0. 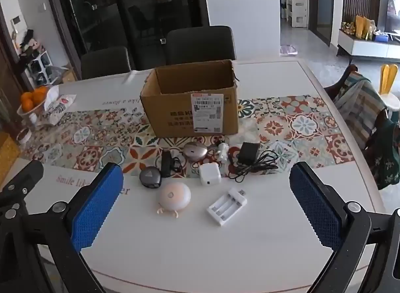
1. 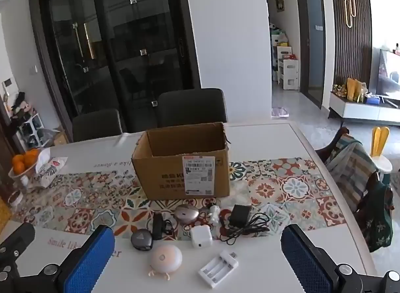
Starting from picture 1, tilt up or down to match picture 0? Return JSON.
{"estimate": "down"}

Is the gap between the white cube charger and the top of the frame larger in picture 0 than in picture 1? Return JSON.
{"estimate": "no"}

